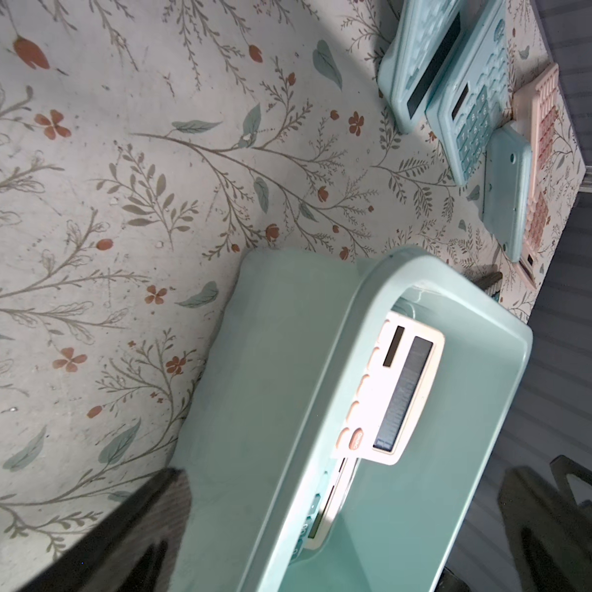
To face the blue calculator at (470,95) head-on, the hand should translate 0.12 m to the right and 0.10 m up.
Moving straight along its axis, the tool tip reaches the level of the blue calculator at (470,95) after 0.30 m.
